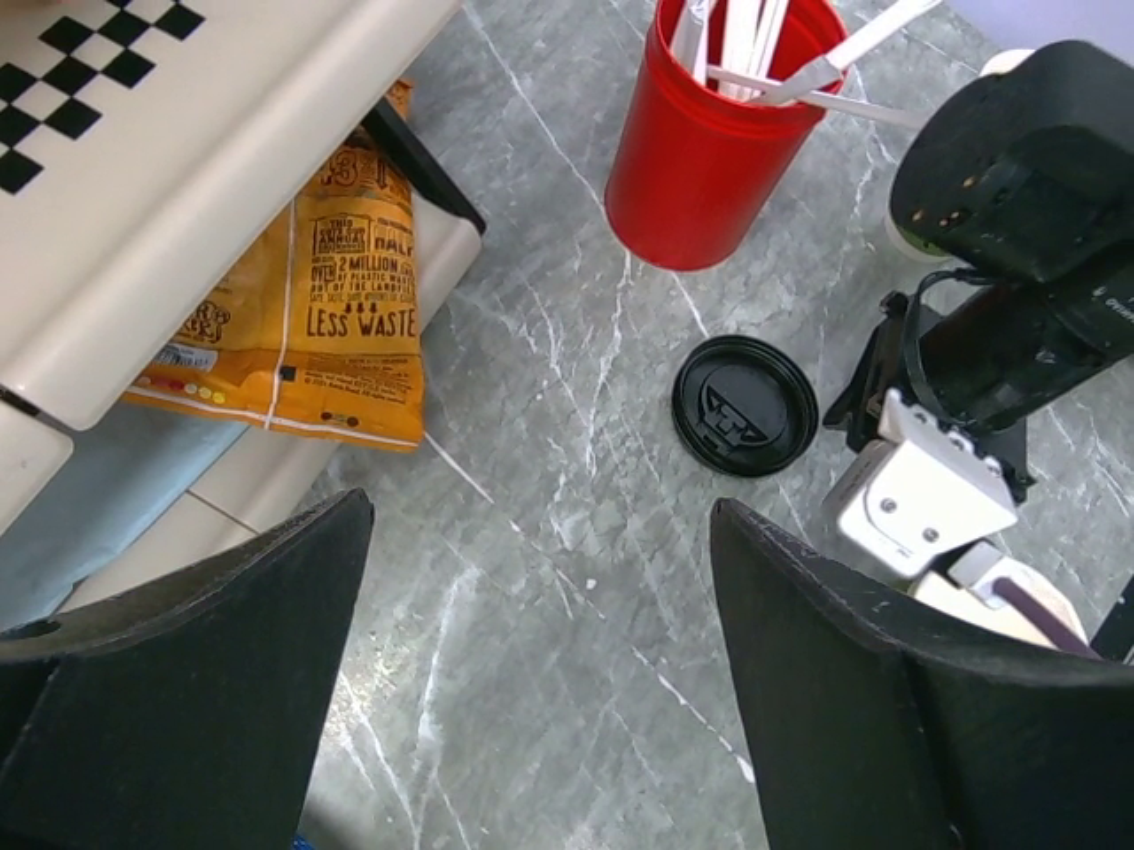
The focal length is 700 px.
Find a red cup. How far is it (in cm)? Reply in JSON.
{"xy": [702, 158], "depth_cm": 38.6}
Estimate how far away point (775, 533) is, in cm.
11.8
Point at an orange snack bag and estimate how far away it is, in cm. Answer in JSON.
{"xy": [302, 346], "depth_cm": 37.8}
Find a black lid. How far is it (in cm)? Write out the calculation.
Pixel: (746, 408)
Edges: (683, 368), (805, 449)
Apparent size = √((805 − 683)² + (449 − 368)²) = 146 px
Real size ≈ 9.2 cm
Distance = focal length × real size / apparent size = 700 × 9.2 / 146 = 44.1 cm
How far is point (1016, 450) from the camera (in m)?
0.307
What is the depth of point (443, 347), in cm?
44.8
